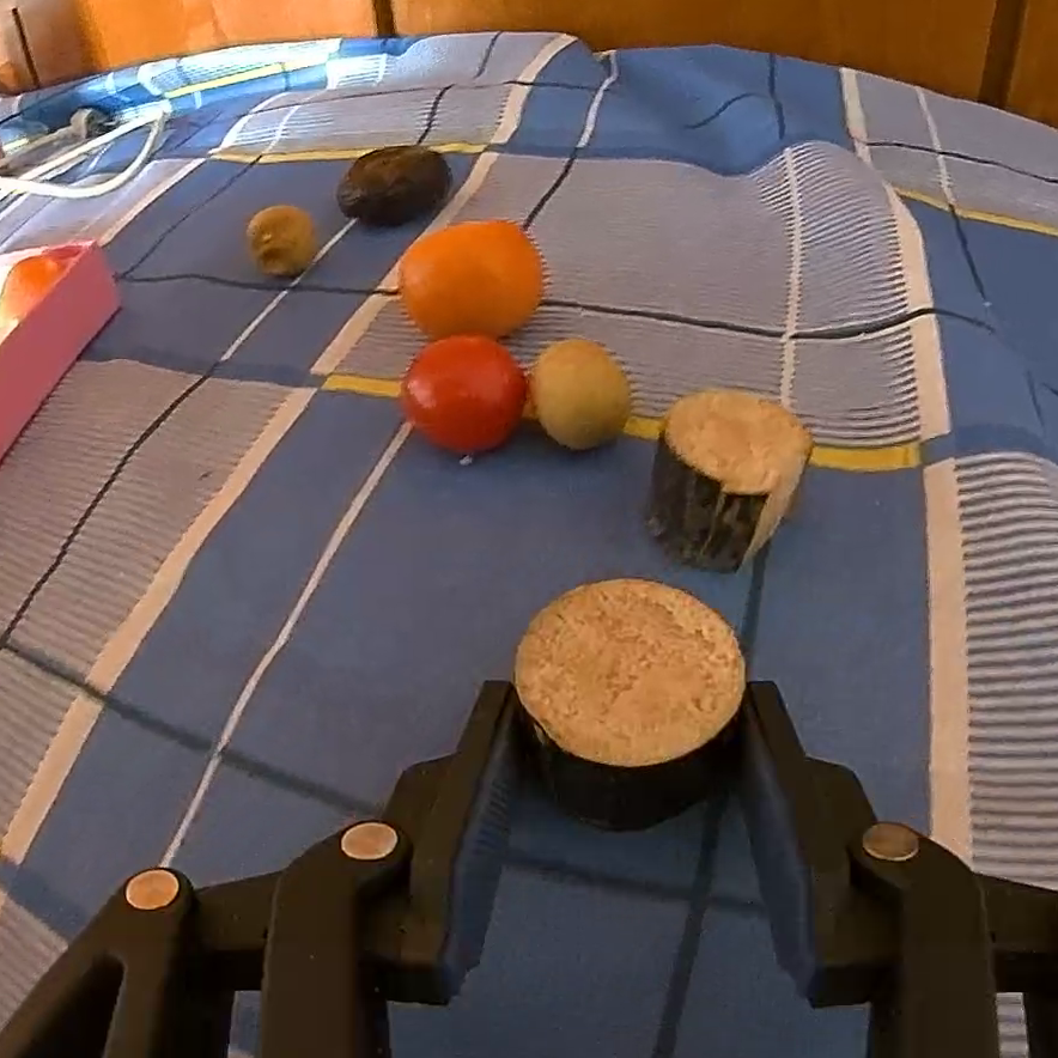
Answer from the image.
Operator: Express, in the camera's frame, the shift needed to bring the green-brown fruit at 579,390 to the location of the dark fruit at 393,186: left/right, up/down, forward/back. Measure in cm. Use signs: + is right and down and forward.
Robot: (-7.7, -9.4, +8.2)
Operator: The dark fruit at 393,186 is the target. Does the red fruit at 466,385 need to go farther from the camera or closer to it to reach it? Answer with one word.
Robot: farther
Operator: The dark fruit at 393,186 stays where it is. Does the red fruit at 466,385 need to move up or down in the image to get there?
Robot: up
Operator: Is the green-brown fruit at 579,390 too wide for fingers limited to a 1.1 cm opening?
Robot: Yes.
